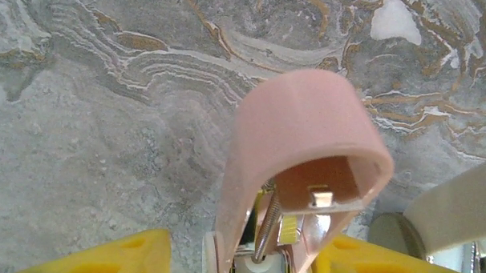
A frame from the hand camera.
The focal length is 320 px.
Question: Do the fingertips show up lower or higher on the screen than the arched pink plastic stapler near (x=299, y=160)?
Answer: lower

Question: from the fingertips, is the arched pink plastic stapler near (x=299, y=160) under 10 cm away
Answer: yes

